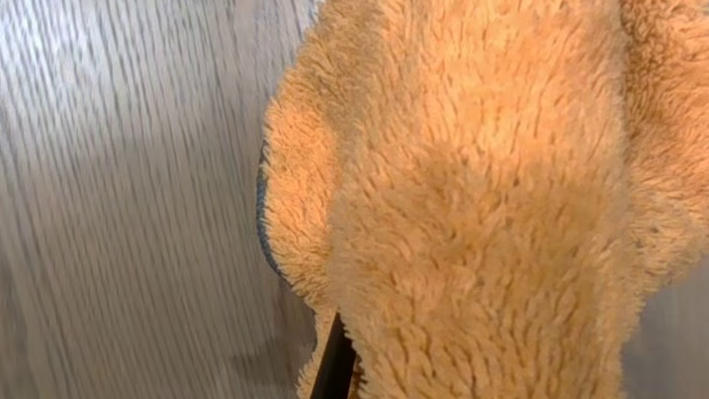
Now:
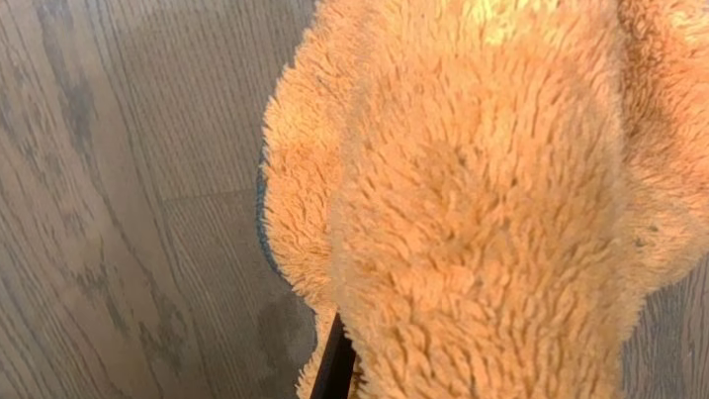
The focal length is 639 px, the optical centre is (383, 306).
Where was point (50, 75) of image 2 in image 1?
out of view
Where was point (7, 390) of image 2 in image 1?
out of view
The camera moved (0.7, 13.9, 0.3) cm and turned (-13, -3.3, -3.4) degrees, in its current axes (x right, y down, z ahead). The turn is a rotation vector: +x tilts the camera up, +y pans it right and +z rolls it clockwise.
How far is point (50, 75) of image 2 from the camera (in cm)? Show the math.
Match in image 1: out of view, so can't triangulate
Estimated depth ≈ 42.8 cm
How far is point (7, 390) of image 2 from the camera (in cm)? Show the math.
Match in image 1: out of view, so can't triangulate
Estimated depth ≈ 53.5 cm
